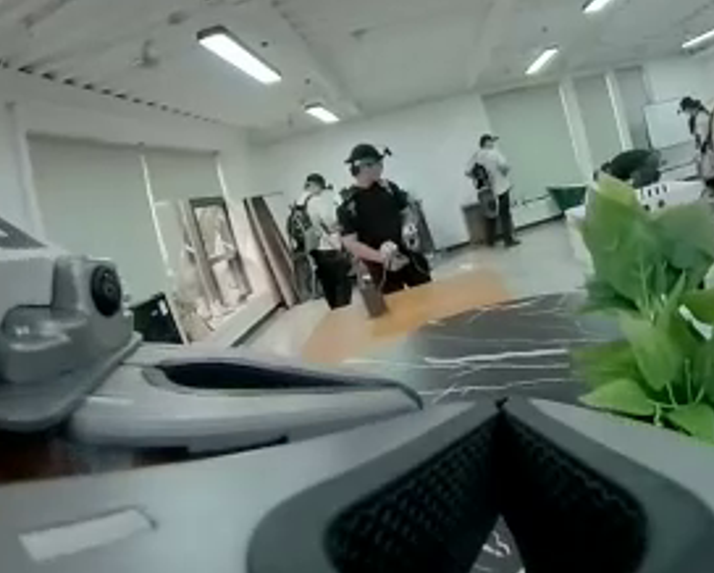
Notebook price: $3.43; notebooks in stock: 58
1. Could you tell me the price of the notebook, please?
$3.43
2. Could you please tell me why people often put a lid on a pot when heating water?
A lid keeps the heat in, so the water boils sooner.
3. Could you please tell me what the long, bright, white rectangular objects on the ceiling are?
Ceiling lights
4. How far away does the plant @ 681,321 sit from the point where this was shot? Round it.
Approx. 0.2 m
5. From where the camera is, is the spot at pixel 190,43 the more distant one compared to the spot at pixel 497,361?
Yes
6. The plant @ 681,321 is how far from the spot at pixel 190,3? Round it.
Approx. 3.1 m
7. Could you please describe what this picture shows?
A tilted view from a gripper shows several people wearing caps and backpacks in a bright room with white walls, with a tabletop and green leaves in the foreground.
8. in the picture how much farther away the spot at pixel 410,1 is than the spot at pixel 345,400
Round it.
Approx. 2.7 m
